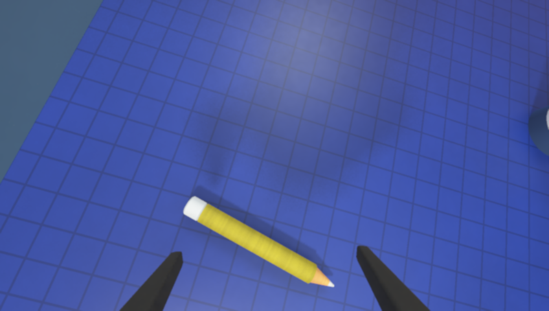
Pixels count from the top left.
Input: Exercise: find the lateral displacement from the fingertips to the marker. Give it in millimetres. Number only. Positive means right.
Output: -9
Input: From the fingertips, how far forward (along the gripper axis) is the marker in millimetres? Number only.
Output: 38
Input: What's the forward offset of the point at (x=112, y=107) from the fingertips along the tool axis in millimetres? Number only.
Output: 86
